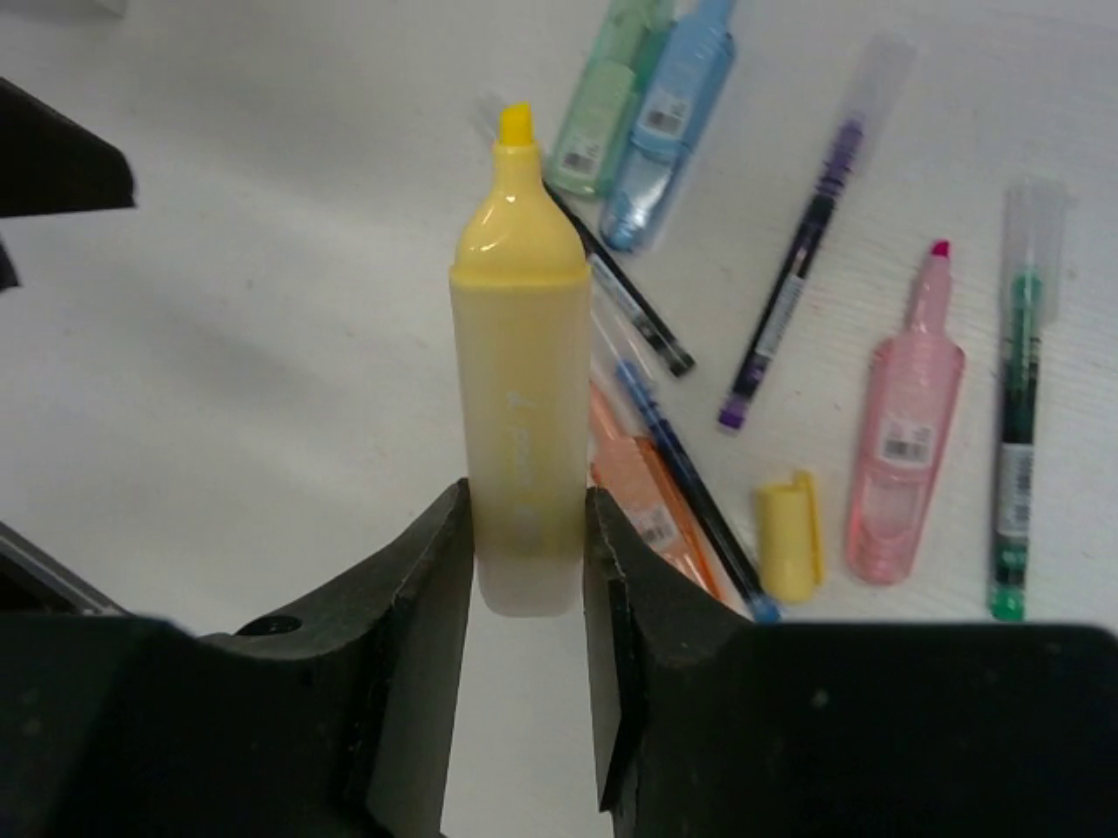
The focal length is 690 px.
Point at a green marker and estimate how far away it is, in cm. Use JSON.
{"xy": [634, 30], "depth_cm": 25.3}
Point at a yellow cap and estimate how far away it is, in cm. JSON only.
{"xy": [786, 505], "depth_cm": 23.5}
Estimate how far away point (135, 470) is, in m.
0.381
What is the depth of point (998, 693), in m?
0.032
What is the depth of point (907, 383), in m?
0.223
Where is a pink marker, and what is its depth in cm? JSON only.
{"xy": [917, 365], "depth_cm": 22.2}
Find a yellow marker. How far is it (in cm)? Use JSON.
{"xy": [517, 274], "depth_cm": 11.4}
